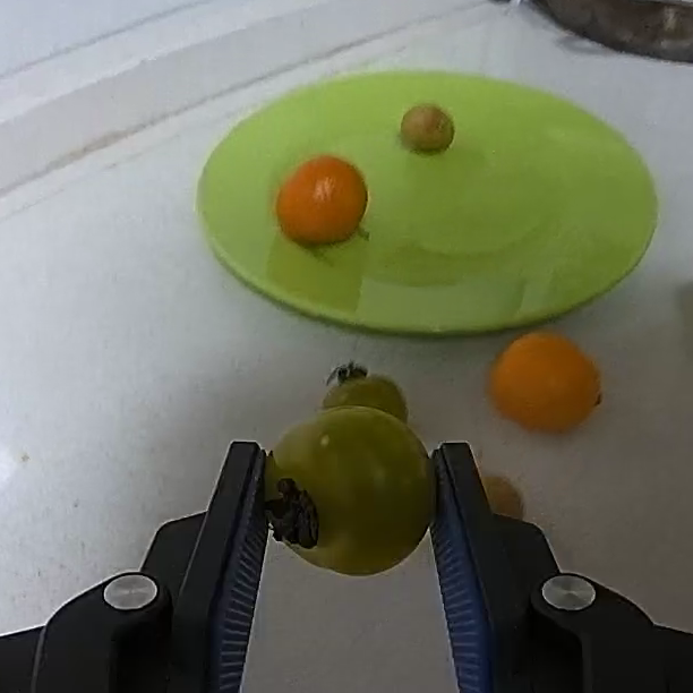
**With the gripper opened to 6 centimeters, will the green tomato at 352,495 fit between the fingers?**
yes

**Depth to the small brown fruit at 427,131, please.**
35 centimeters

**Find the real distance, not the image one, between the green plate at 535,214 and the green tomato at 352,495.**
24 centimeters

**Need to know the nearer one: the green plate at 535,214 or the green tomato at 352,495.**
the green tomato

